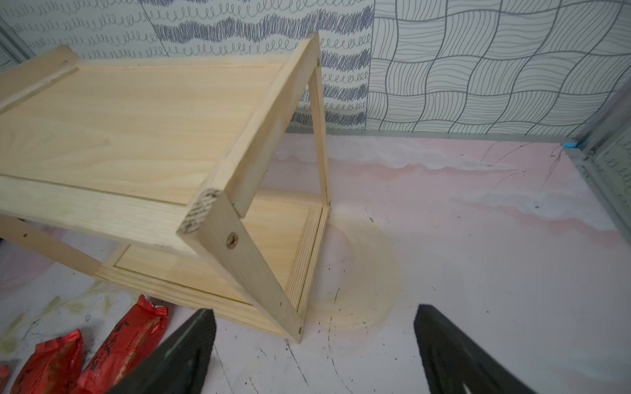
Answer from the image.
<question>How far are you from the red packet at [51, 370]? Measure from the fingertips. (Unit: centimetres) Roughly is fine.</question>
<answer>34 cm.</answer>
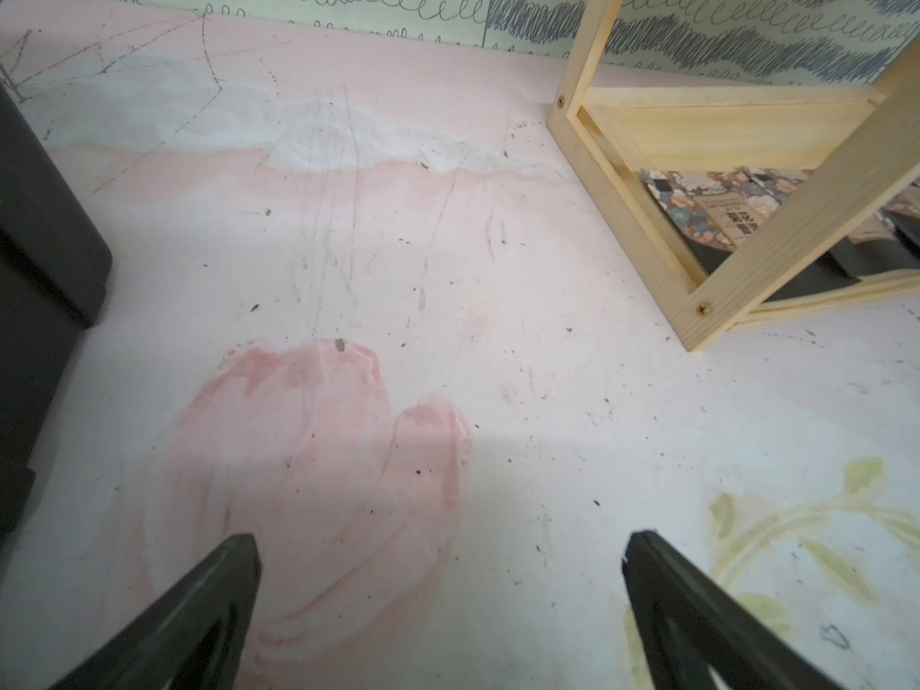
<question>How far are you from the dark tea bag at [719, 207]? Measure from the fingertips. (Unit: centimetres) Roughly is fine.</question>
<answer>22 cm.</answer>
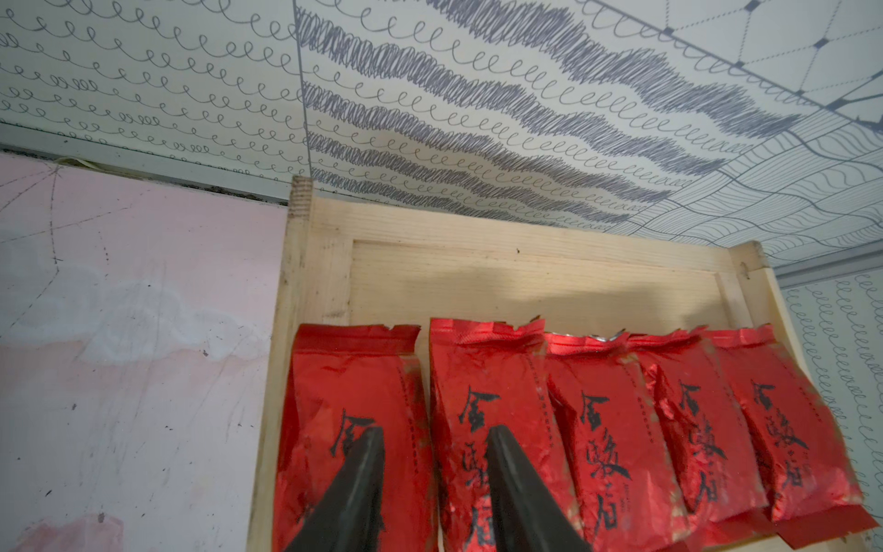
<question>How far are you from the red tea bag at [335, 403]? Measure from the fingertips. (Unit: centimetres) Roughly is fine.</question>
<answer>3 cm.</answer>
